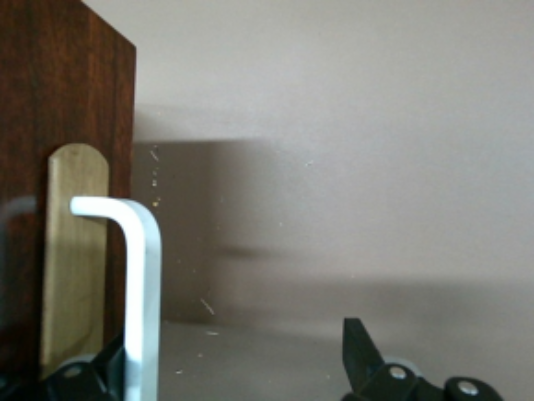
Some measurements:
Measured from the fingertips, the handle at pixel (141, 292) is 0.065 meters away.
